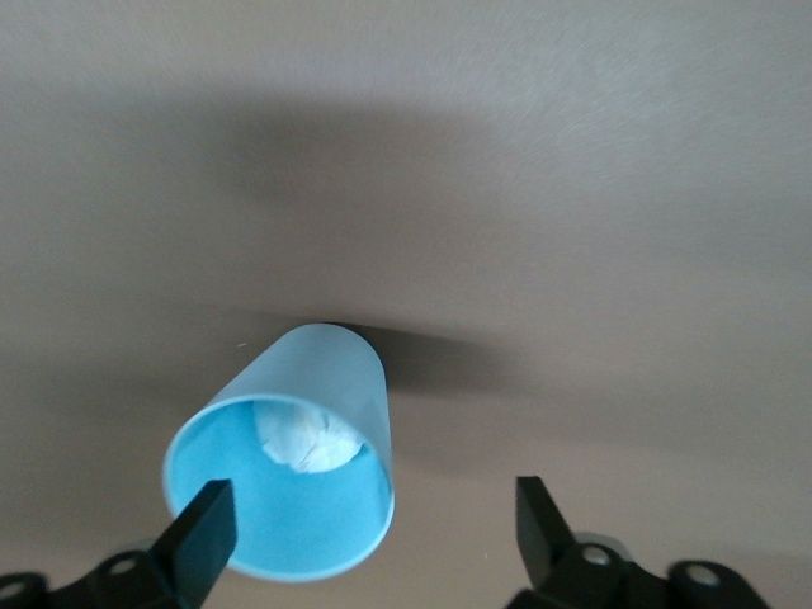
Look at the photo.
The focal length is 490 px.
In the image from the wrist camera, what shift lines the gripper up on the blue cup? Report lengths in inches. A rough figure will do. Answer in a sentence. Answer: To point right at the blue cup, I need to shift 1 in left and 1 in down.
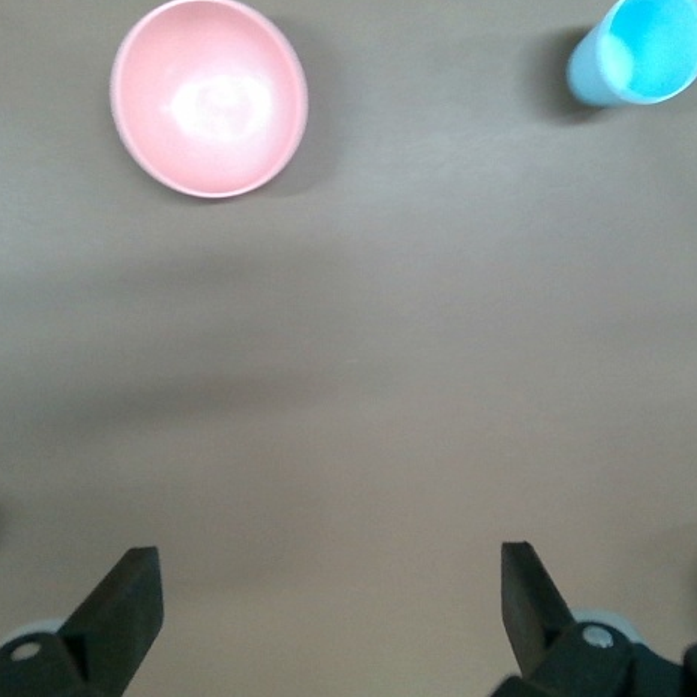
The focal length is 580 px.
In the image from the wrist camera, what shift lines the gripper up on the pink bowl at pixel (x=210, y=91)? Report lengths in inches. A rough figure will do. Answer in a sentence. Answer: To point right at the pink bowl, I need to shift 4 in left and 9 in up.
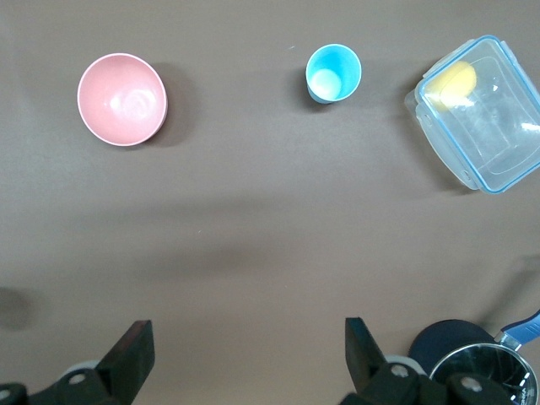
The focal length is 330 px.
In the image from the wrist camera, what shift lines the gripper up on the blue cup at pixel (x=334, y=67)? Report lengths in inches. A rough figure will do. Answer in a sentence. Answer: To point right at the blue cup at pixel (x=334, y=67), I need to shift 4 in right and 9 in up.
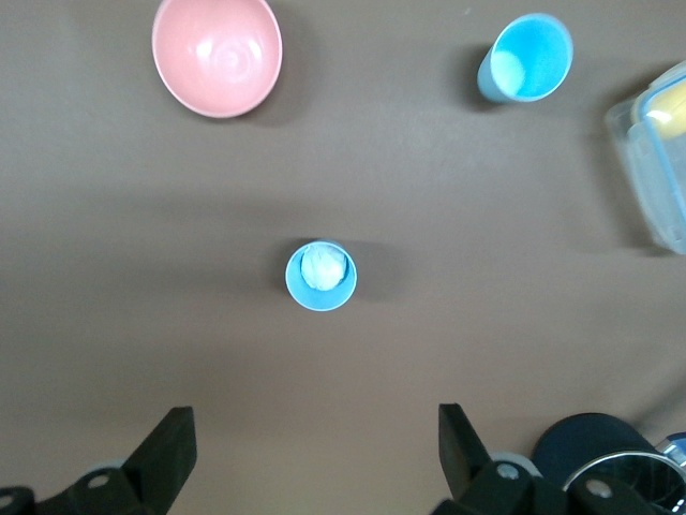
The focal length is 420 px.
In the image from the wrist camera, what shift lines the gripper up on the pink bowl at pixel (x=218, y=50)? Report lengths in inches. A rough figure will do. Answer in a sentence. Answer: To point right at the pink bowl, I need to shift 5 in left and 10 in up.
